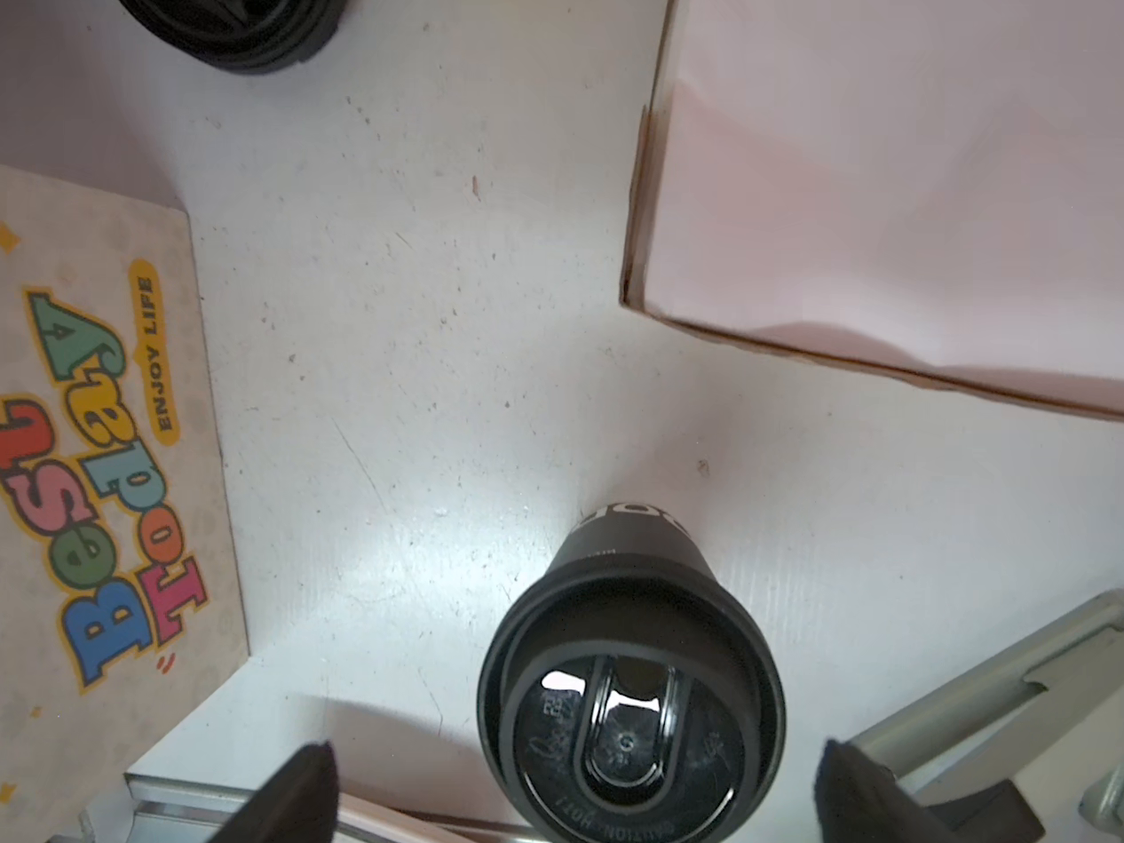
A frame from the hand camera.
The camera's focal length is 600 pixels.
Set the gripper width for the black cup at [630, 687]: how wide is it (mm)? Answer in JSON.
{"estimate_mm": 81}
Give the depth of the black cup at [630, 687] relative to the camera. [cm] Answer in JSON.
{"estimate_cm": 16.0}
